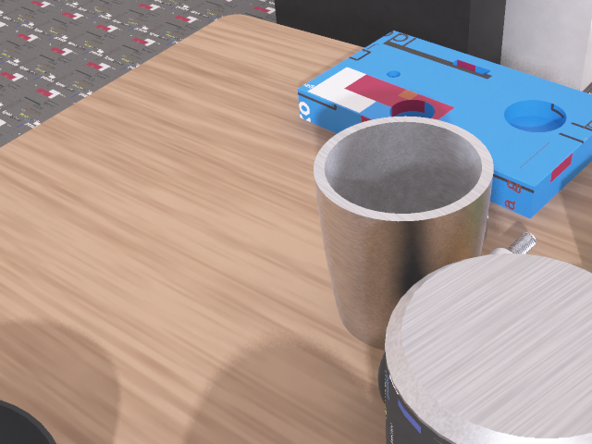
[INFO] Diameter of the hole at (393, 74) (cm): 0.8
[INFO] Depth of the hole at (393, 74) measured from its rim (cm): 0.3
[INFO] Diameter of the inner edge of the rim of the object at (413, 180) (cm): 6.3
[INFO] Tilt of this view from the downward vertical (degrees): 51
